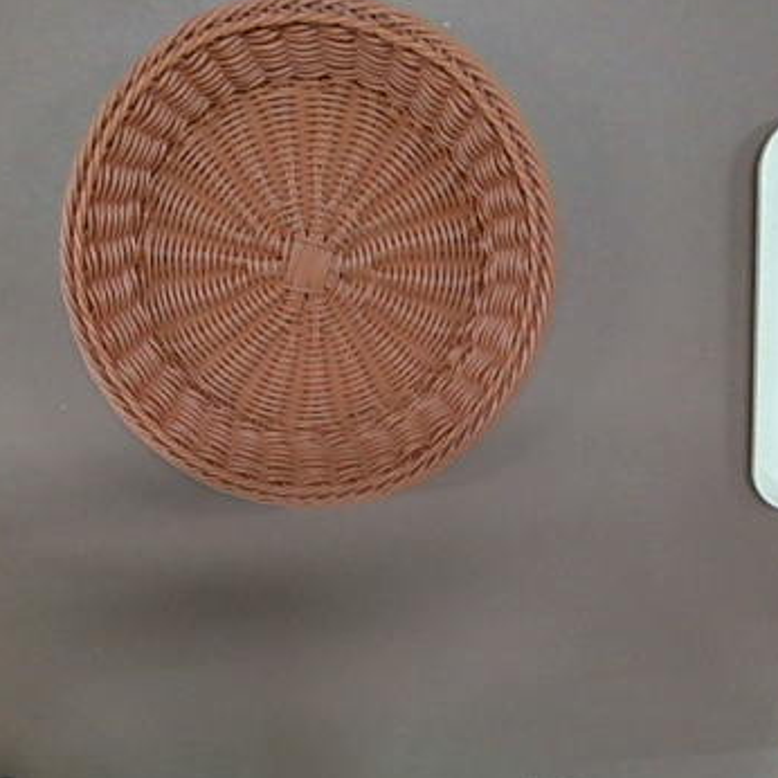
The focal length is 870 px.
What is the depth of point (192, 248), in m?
0.55
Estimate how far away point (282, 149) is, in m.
0.54
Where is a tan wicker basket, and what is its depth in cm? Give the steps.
Position in the image: (306, 243)
Endpoints: (64, 248), (554, 248)
Size in the image = 554 - 64 = 490 px
Actual size ~ 28.7 cm
Depth = focal length * actual size / size in the image = 870 * 28.7 / 490 = 51.0 cm
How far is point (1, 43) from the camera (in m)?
0.52
